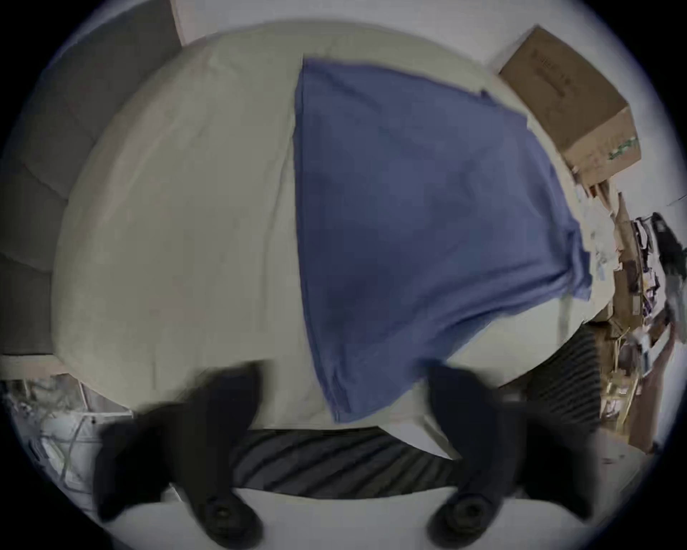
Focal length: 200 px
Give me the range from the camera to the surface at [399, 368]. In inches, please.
I'd estimate 6.6in.
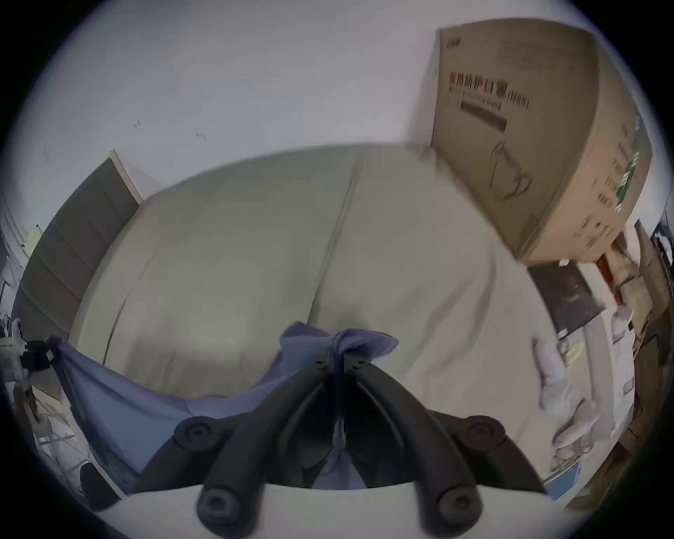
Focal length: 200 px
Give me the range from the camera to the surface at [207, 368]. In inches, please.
I'd estimate 9.0in.
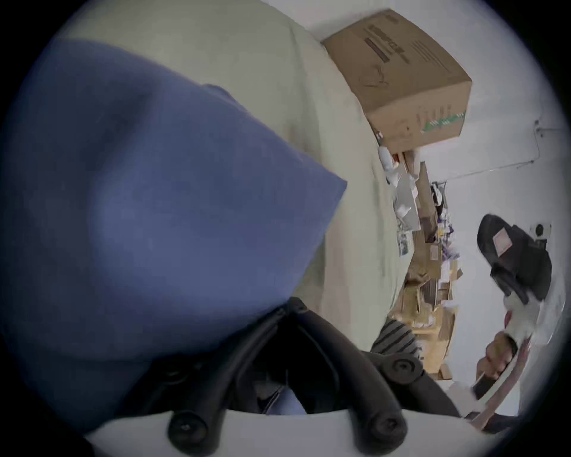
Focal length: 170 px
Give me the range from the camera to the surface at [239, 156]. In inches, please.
I'd estimate 3.1in.
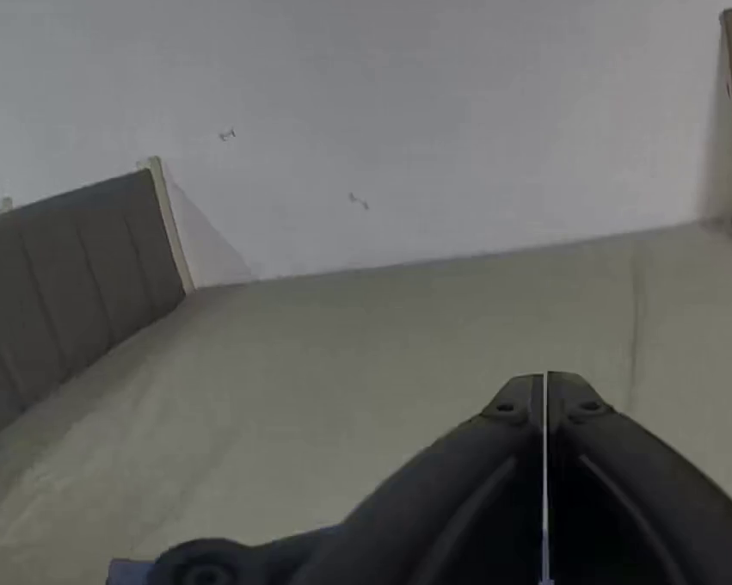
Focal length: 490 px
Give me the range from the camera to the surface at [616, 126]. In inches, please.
I'd estimate 36.6in.
